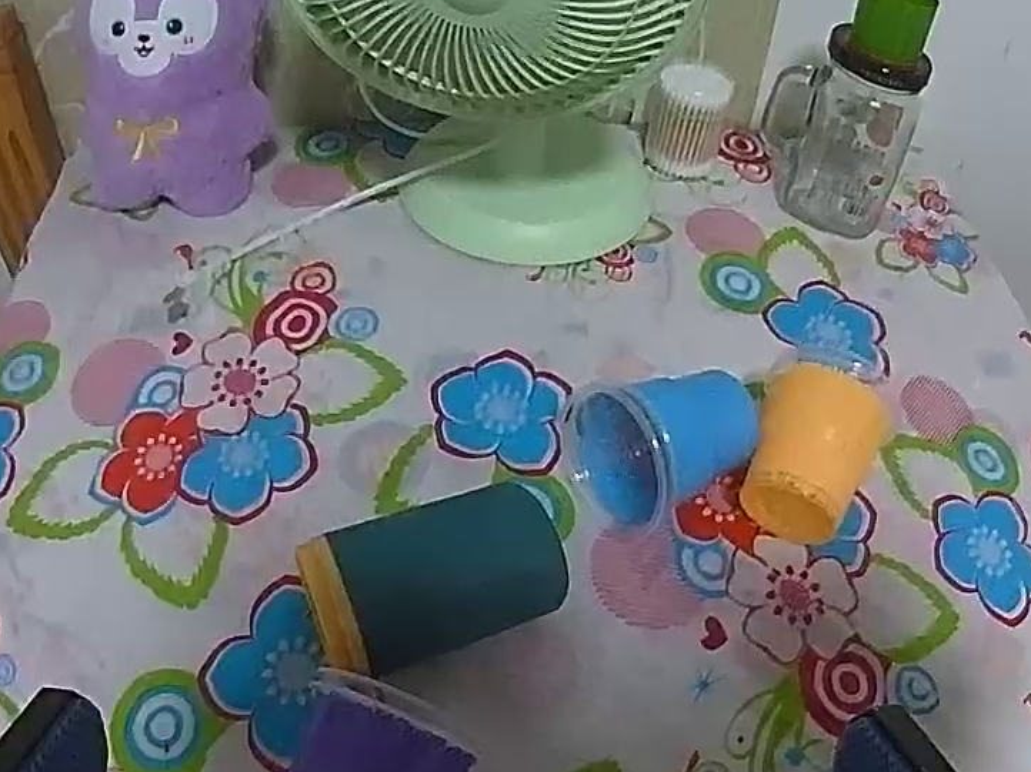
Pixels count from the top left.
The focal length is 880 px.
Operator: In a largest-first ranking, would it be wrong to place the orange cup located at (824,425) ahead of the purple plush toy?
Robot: Yes.
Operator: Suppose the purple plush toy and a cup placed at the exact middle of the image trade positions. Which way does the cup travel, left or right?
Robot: Left.
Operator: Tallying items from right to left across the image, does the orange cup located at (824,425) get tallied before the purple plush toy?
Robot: Yes.
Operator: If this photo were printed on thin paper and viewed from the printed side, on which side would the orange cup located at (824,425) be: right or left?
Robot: Right.
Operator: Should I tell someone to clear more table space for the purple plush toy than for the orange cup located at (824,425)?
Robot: Yes.
